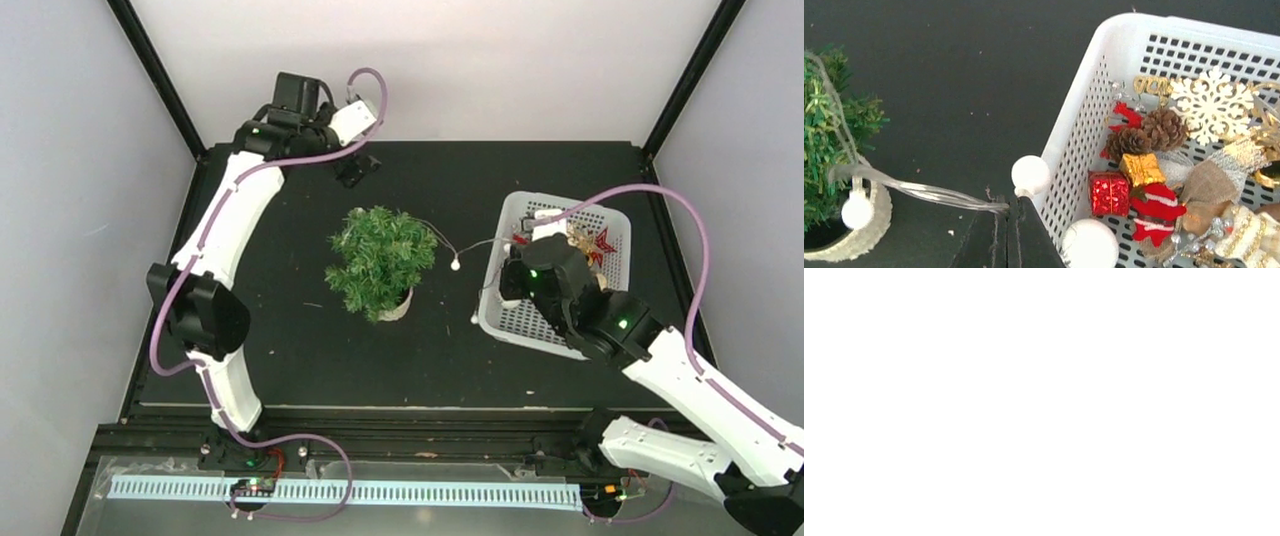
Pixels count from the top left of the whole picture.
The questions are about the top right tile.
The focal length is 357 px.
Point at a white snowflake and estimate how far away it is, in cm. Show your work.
Position in the image: (1210, 105)
Endpoints: (1203, 72), (1226, 139)
Size in the image = √((1226 − 1203)² + (139 − 72)²) = 71 px
True size ≈ 7.6 cm
Depth = focal length × true size ÷ size in the image = 357 × 7.6 ÷ 71 = 38.2 cm
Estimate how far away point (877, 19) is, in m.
0.582
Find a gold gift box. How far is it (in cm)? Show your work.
Position in the image: (1142, 168)
Endpoints: (1123, 172), (1158, 165)
Size in the image = √((1158 − 1123)² + (172 − 165)²) = 36 px
True size ≈ 3.4 cm
Depth = focal length × true size ÷ size in the image = 357 × 3.4 ÷ 36 = 33.7 cm
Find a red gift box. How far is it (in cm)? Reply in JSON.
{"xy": [1108, 193], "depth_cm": 32.6}
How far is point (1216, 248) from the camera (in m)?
0.304
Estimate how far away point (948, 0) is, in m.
0.580
